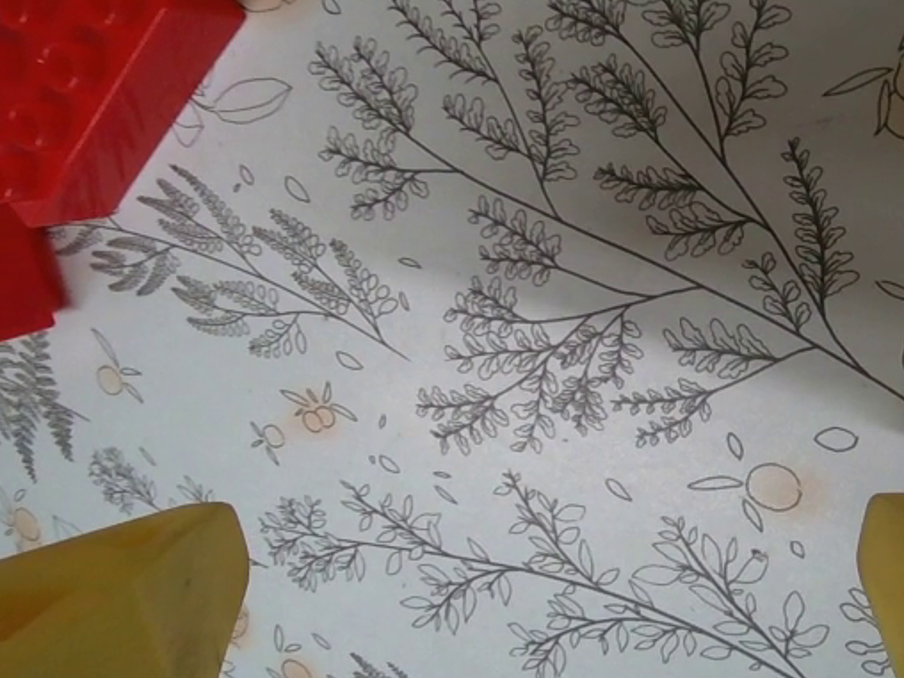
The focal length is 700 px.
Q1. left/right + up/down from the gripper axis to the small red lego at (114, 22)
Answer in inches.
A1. Move the gripper 3.0 inches left and 2.3 inches up.

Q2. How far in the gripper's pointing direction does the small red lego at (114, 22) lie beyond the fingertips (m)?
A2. Roughly 0.061 metres.

